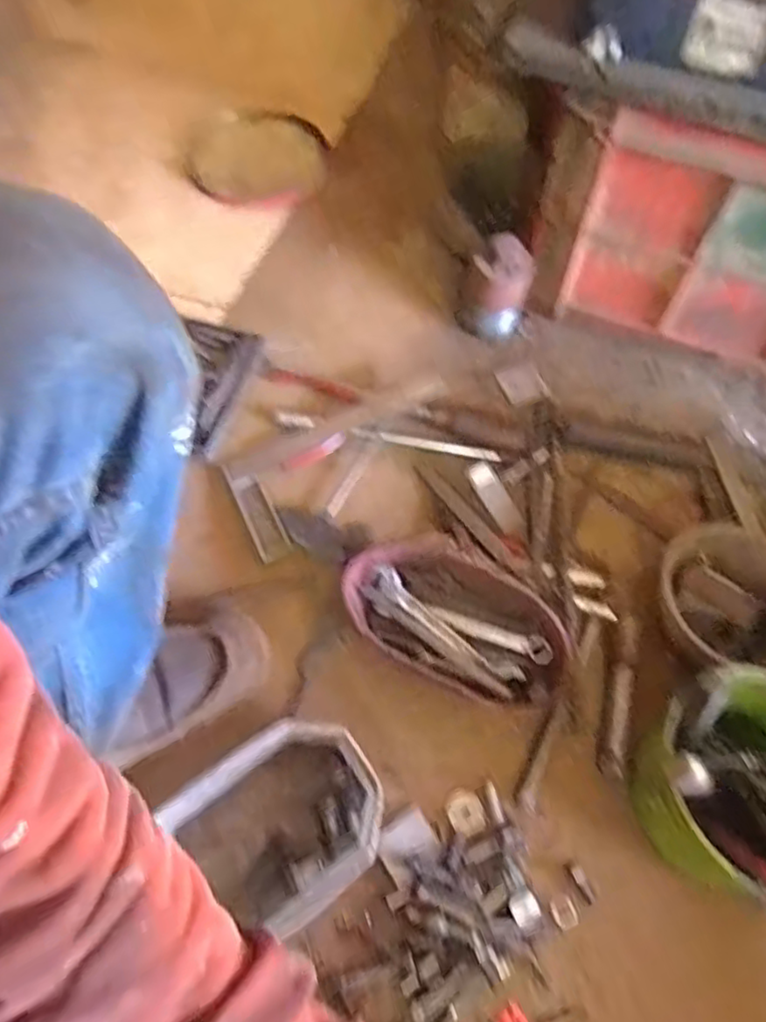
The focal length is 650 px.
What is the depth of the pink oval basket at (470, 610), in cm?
60.1
